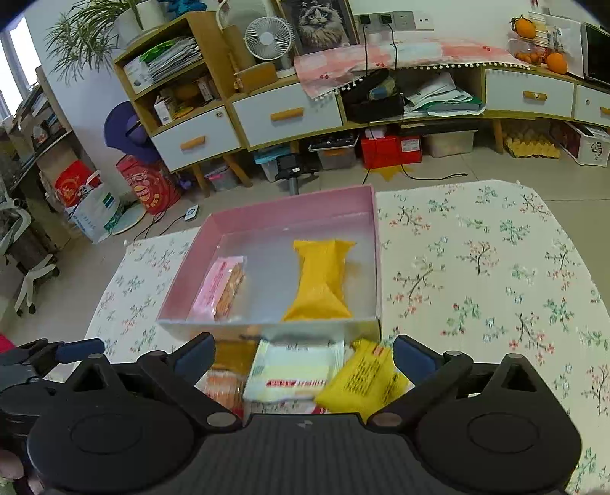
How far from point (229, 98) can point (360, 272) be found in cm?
90.7

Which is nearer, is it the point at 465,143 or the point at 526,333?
the point at 526,333

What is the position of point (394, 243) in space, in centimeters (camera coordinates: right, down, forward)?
(10.7, -3.1, 33.3)

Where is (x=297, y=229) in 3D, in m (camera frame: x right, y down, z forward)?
(-0.012, -0.056, 0.397)

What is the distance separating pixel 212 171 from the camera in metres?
1.147

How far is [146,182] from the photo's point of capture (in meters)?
1.190

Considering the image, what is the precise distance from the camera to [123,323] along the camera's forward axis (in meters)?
0.379

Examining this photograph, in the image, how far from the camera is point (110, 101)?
103.5 cm

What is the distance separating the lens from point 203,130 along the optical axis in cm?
94.3

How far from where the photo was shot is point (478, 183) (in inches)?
14.32

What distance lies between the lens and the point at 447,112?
781 mm

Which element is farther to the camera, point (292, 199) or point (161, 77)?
point (161, 77)

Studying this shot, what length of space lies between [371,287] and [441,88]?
36.04 inches

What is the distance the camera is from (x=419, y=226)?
34.0 centimetres

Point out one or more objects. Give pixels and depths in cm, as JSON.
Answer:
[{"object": "pale packet", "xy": [294, 369], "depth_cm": 24.4}, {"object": "pink snack packet", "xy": [221, 286], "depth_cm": 32.7}, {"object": "yellow snack packet", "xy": [320, 282], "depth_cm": 26.4}, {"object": "pink box", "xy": [290, 209], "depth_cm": 39.0}]

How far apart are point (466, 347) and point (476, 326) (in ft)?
0.085

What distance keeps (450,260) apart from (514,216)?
0.134 metres

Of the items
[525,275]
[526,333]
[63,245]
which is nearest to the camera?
[526,333]
